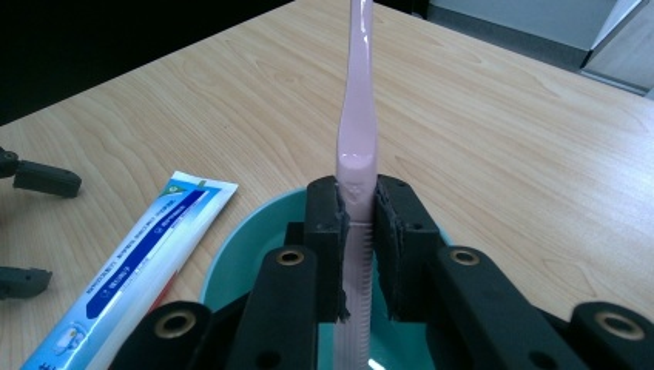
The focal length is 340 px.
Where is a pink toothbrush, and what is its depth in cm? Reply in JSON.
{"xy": [357, 128], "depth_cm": 9.1}
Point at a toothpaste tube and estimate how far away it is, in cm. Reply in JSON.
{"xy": [80, 346], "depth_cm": 17.0}
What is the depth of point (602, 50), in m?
1.36
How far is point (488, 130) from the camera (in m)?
0.29
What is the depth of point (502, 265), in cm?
21.1
